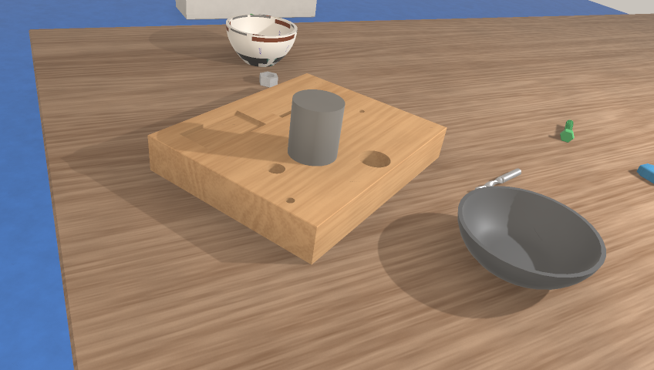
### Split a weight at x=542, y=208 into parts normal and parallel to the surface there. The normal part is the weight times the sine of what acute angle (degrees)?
22

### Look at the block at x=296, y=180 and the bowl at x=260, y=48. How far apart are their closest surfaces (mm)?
78

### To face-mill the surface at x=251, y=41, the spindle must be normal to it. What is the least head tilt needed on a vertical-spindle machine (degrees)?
81

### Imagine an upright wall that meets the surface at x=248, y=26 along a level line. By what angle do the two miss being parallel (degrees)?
16

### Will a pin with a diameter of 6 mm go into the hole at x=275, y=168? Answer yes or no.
yes

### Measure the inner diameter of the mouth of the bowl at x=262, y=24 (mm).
78

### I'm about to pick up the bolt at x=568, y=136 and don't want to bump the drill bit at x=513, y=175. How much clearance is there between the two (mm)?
110

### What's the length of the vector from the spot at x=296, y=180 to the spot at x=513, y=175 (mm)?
216

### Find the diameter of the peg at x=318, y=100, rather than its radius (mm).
39

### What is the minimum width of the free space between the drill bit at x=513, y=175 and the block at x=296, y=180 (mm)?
49

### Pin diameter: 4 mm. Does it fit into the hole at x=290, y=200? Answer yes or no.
yes

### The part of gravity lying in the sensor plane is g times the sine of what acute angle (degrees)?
57

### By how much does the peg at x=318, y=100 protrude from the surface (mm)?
45

